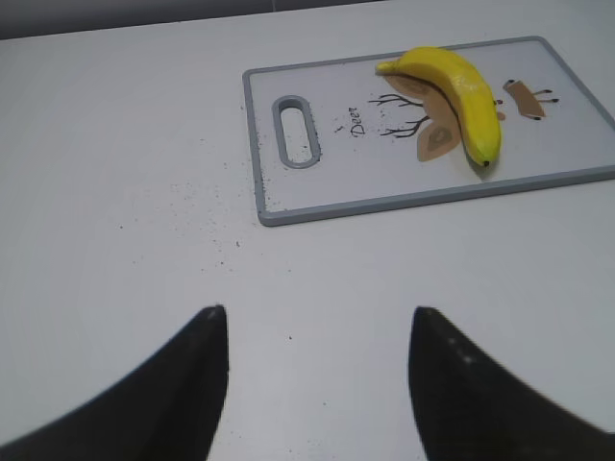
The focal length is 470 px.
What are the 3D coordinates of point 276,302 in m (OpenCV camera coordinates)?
(-0.027, 0.068, 0.377)

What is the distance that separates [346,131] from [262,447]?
12.05 inches

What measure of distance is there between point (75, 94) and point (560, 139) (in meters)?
0.534

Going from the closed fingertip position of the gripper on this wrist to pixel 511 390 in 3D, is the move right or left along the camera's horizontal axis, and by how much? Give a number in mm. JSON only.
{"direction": "right", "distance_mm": 32}

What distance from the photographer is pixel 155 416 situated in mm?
72

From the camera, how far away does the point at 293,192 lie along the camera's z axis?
441 mm

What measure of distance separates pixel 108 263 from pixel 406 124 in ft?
1.037

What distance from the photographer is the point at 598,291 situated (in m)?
0.363

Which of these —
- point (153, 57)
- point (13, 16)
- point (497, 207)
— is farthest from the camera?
point (13, 16)

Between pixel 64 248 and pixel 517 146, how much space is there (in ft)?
1.413

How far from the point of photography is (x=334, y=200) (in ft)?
1.418

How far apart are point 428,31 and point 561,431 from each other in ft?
1.957

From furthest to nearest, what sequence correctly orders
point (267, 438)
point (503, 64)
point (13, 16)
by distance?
point (13, 16), point (503, 64), point (267, 438)

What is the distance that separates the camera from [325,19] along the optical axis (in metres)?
0.626

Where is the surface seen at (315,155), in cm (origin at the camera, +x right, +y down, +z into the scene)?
(0.6, -6.2, 46.8)

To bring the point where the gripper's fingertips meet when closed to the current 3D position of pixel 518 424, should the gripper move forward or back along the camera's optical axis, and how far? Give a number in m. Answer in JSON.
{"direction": "back", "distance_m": 0.050}

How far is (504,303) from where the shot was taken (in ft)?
1.188

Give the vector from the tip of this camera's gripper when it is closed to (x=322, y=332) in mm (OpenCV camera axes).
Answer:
(8, 55, 238)

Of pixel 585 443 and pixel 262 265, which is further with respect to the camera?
pixel 262 265

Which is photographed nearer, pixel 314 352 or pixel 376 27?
pixel 314 352

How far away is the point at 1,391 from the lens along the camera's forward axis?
347 millimetres

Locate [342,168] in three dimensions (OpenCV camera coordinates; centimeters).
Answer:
(3.2, -4.7, 45.6)

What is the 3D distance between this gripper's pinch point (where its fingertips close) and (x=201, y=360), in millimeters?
35

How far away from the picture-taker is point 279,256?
1.322 ft

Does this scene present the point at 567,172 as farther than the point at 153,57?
No

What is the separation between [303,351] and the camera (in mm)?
351

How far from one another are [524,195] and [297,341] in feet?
0.793
